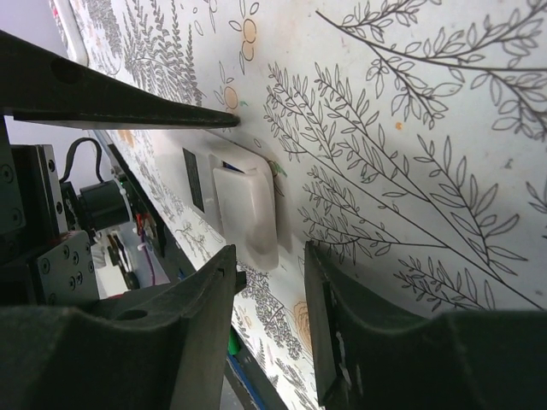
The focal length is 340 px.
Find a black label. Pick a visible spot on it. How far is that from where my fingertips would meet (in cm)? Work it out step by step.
Where the fingertips would meet: pixel (270, 251), depth ≈ 14.9 cm
Black label: pixel (191, 161), depth ≈ 18.9 cm
Forward = object depth - fingertip depth = 18.9 - 14.9 = 4.0 cm
Right of the fingertips ≈ -4.5 cm
Down from the fingertips ≈ -4.5 cm
Straight-line distance = √(forward² + right² + down²) = √(4.0² + (-4.5)² + (-4.5)²) = 7.5 cm
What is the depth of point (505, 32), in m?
0.07
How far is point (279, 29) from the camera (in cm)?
12.2
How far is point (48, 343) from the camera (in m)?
0.03
